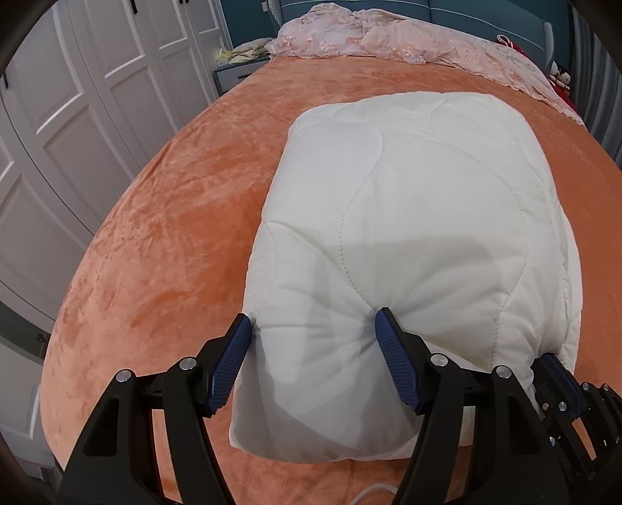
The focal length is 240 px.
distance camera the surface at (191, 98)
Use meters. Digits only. 1.075
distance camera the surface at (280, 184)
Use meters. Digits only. 0.157
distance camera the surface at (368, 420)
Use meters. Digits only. 0.086
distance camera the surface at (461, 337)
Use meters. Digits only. 0.093
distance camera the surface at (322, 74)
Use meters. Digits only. 0.583
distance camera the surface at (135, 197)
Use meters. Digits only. 0.318
